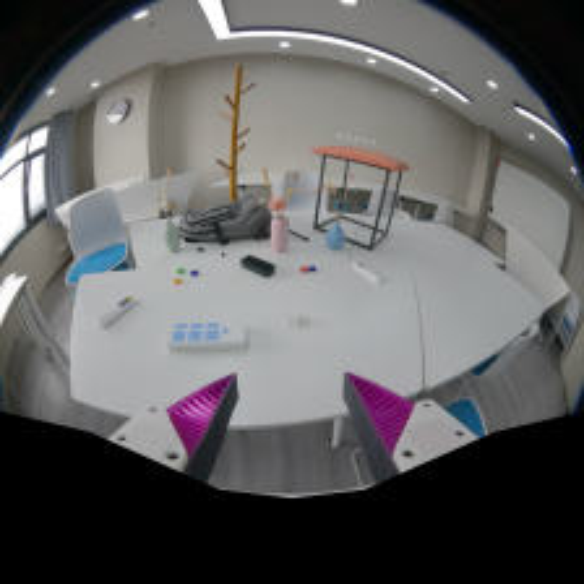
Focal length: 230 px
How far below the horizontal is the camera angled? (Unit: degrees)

37

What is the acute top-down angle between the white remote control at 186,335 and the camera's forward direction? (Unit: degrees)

80

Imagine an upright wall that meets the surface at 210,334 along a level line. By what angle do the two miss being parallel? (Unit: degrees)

89

